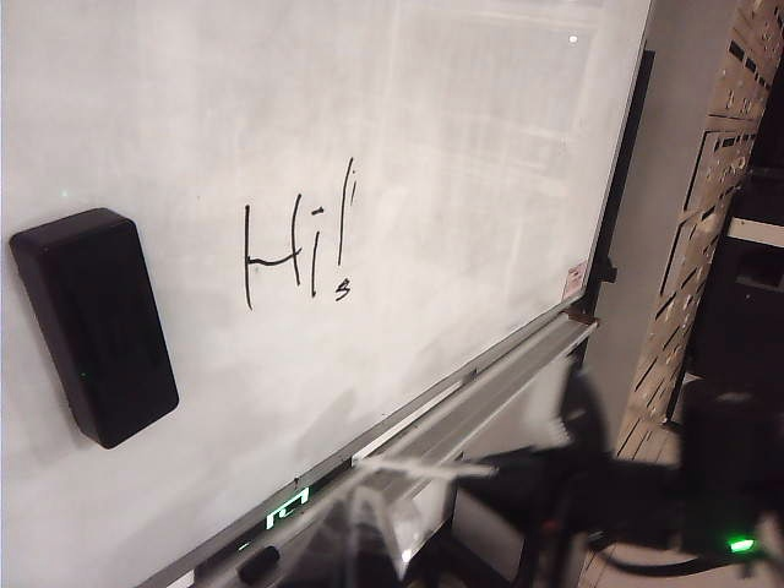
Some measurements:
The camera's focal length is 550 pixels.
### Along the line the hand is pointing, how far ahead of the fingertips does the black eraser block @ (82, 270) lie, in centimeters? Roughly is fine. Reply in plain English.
The axial distance from the jaws to the black eraser block @ (82, 270) is 17cm.

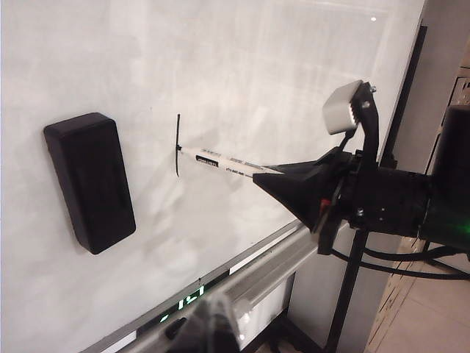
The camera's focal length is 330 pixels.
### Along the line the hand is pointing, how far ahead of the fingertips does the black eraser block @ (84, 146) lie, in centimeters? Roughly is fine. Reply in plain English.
The axial distance from the jaws to the black eraser block @ (84, 146) is 18cm.

